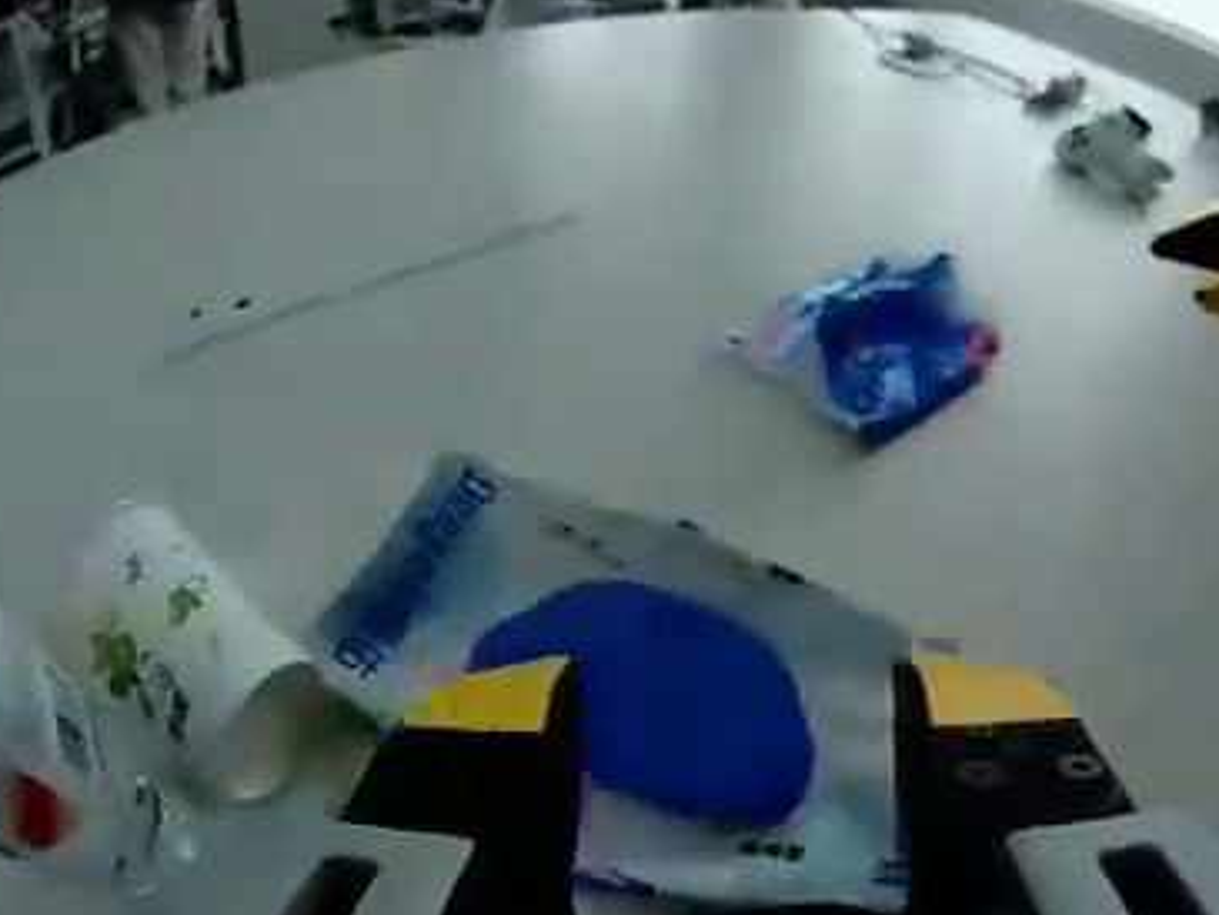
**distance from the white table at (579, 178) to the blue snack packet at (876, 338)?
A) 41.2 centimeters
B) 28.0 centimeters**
B

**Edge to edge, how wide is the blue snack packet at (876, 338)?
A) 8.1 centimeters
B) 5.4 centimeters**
A

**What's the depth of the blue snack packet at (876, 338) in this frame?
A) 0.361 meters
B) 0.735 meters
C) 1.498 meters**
A

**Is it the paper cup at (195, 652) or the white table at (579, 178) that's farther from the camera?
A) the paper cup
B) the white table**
B

